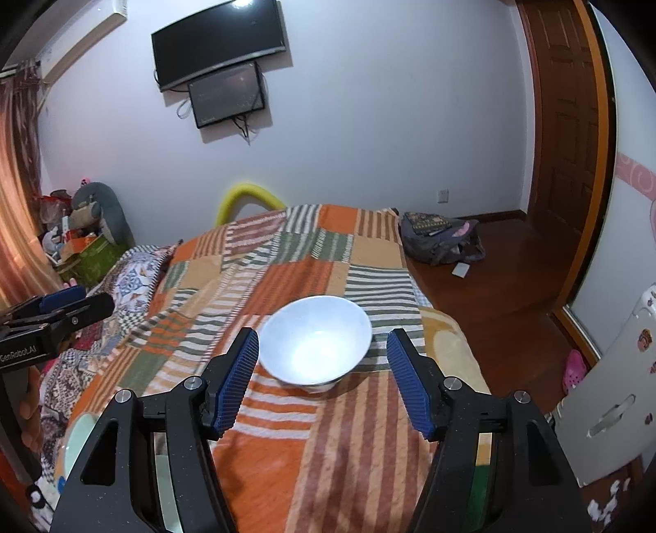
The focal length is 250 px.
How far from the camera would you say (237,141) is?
1222mm

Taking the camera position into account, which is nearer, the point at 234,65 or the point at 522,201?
the point at 234,65

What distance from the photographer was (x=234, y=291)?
0.527 meters

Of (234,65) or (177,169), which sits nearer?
(234,65)

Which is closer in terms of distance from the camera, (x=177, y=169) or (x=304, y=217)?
(x=304, y=217)

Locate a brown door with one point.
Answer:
[566, 123]

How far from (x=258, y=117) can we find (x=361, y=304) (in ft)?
4.045

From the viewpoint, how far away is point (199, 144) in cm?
119.1

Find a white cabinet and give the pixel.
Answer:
(615, 410)

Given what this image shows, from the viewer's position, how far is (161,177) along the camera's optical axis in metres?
1.257

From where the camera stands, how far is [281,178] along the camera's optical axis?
1381 millimetres

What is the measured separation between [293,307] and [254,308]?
0.404 feet

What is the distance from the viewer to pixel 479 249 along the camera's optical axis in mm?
1308

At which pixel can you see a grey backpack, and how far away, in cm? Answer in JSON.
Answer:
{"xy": [441, 242], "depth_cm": 125.8}

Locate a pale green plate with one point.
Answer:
[80, 435]

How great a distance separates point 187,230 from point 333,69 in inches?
51.98

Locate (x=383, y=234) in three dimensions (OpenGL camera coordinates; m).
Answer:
(0.163, 0.100, -0.653)

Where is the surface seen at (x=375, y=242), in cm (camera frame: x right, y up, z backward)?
(13.6, 7.5, -62.3)

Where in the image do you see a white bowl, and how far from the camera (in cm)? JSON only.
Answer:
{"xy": [316, 340], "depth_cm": 35.1}

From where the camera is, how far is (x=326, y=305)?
358 millimetres

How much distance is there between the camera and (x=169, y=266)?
29.87 inches

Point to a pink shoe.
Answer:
(574, 369)

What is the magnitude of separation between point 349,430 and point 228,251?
2.032 ft
